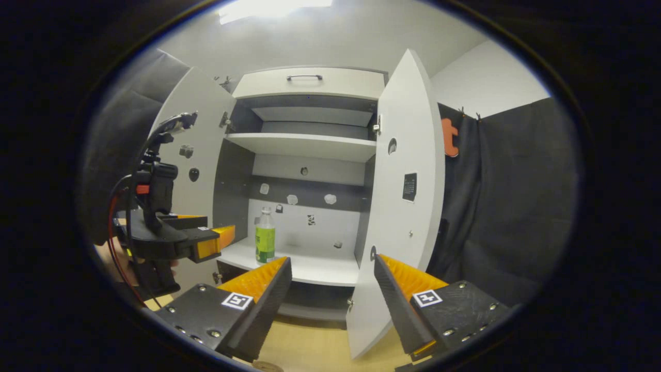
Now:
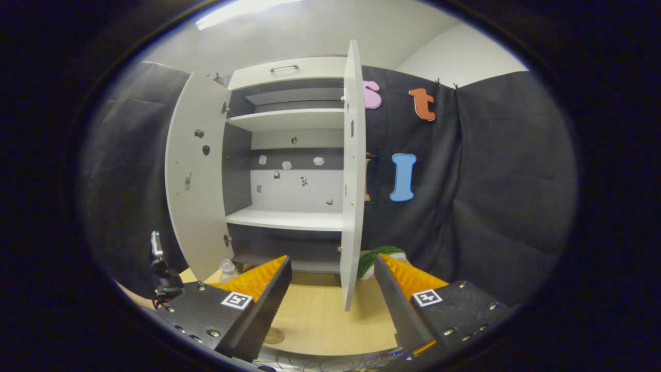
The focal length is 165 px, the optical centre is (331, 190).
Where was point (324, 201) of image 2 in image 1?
[332, 244]
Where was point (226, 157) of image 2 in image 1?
[220, 181]
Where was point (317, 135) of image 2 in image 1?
[332, 166]
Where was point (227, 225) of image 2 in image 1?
[217, 263]
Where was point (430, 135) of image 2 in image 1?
[452, 173]
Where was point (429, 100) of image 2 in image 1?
[454, 133]
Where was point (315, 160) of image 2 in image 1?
[326, 197]
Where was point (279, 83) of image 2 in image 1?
[295, 96]
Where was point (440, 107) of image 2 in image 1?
[463, 141]
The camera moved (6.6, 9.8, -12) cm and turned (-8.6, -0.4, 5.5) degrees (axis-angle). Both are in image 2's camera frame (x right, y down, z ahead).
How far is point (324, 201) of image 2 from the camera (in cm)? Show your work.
Same point in image 1: (332, 244)
Lens distortion: too large to triangulate
Depth by eye: about 86.2 cm
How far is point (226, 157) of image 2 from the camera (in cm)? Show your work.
Same point in image 1: (220, 181)
Lens distortion: too large to triangulate
Depth by eye: about 58.7 cm
